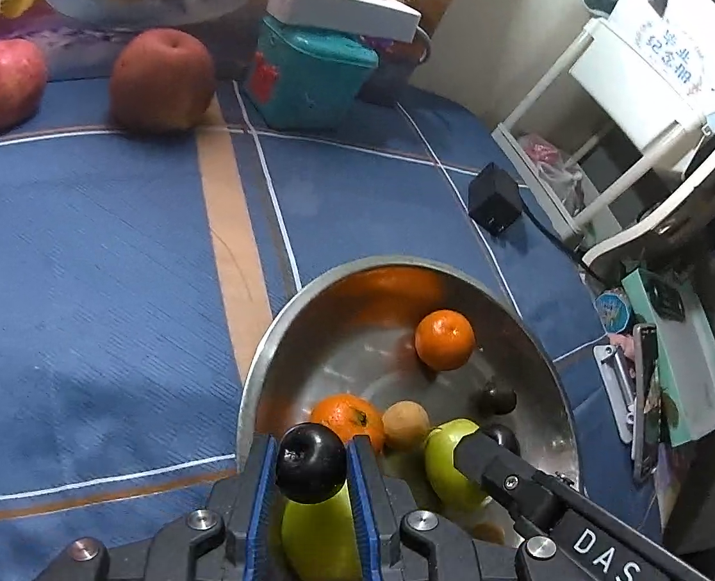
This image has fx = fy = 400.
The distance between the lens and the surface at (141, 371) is 16 centimeters.
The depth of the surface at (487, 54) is 49 centimeters.
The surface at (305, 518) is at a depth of 13 centimeters.
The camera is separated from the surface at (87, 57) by 23 centimeters.
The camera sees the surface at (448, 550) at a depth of 6 centimeters.
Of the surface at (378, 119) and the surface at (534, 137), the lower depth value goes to the surface at (378, 119).
